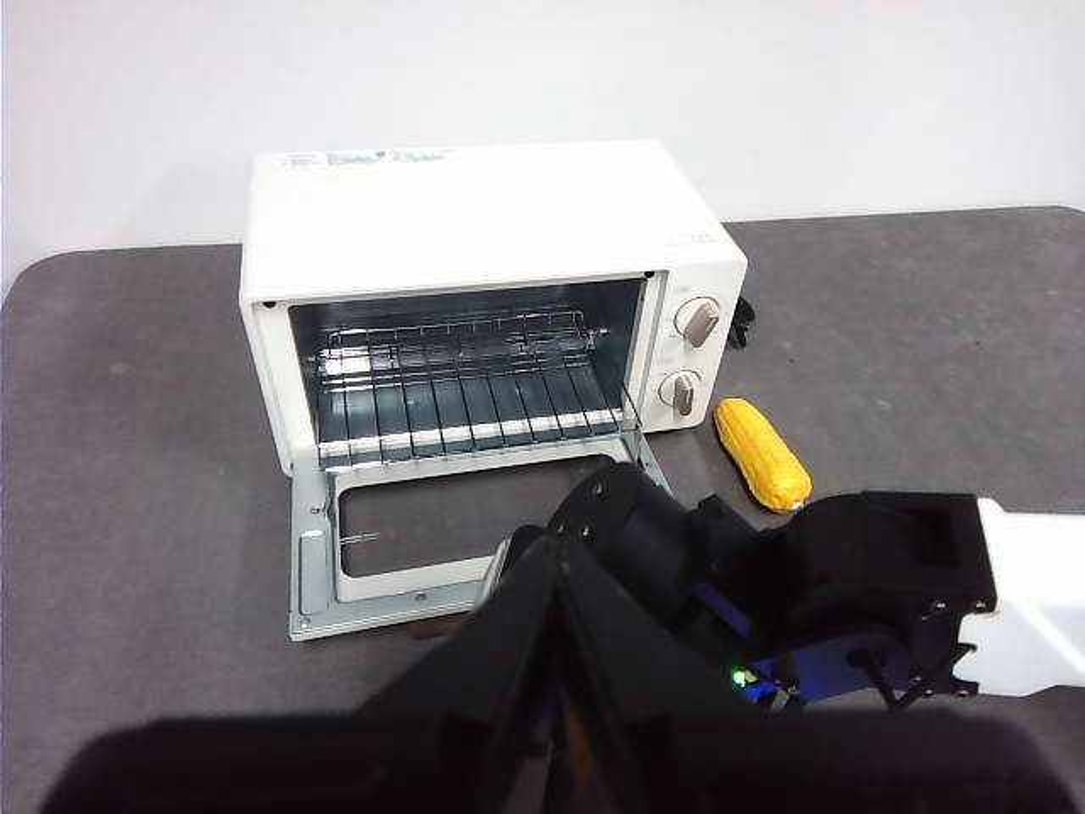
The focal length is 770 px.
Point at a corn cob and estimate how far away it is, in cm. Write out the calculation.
Location: (758, 457)
Endpoints: (738, 469), (782, 438)
Size in pixels = √((782 − 738)² + (469 − 438)²) = 54 px
True size ≈ 4.6 cm
Depth = focal length × true size ÷ size in pixels = 770 × 4.6 ÷ 54 = 65.6 cm
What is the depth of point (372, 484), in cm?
60.2
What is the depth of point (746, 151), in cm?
96.1
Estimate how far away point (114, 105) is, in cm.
78.2
